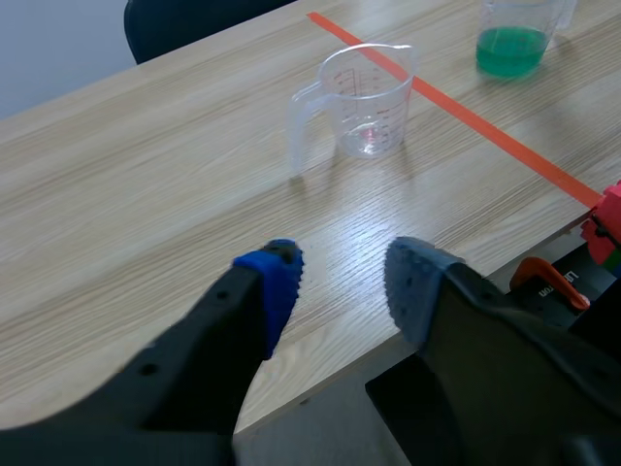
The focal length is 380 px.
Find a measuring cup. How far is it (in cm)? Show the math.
Position in the image: (363, 97)
Endpoints: (289, 116), (408, 93)
Span in the image = √((408 - 289)² + (116 - 93)²) = 121 px
Physical span ≈ 11.1 cm
Depth = focal length · physical span / span in the image = 380 · 11.1 / 121 = 34.9 cm
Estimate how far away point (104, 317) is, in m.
0.336
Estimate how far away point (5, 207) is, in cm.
44.6
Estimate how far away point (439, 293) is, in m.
0.114
